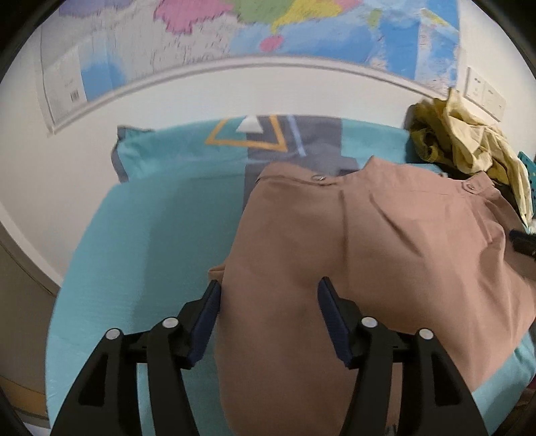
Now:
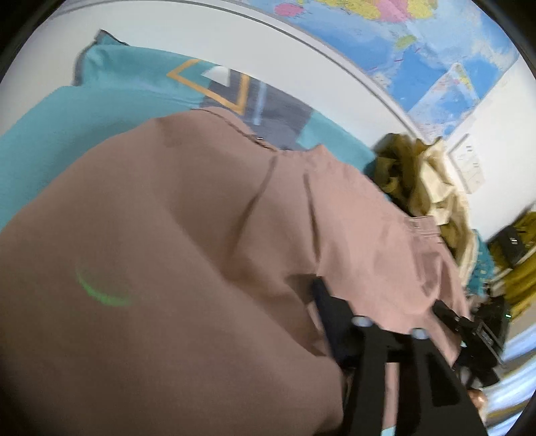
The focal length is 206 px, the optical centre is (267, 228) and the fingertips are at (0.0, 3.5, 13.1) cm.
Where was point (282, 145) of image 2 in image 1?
[336, 167]
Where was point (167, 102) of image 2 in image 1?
[219, 166]
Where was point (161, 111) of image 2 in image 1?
[218, 177]
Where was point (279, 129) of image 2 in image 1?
[323, 150]
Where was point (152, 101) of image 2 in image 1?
[204, 169]
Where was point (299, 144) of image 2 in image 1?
[345, 156]
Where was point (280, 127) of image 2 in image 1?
[323, 147]
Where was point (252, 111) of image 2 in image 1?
[293, 145]
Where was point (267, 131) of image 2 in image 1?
[315, 157]
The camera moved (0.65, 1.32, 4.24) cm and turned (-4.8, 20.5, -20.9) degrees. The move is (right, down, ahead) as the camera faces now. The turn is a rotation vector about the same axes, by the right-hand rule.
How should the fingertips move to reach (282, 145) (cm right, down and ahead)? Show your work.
Match in image 1: (336, 167)
Lens distortion: too large to triangulate
Depth ≈ 28.0 cm
Right of the camera ≈ 2.1 cm
Down from the camera ≈ -12.0 cm
Offset = (right, down, depth) - fingertips = (2.1, -12.0, 28.0) - (0.0, 3.5, 13.1) = (2.1, -15.5, 14.9) cm
Between the fingers? no
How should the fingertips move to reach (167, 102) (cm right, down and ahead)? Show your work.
Match in image 1: (219, 166)
Lens distortion: too large to triangulate
Depth ≈ 20.9 cm
Right of the camera ≈ -13.1 cm
Down from the camera ≈ -16.5 cm
Offset = (right, down, depth) - fingertips = (-13.1, -16.5, 20.9) - (0.0, 3.5, 13.1) = (-13.1, -20.0, 7.8) cm
Between the fingers? no
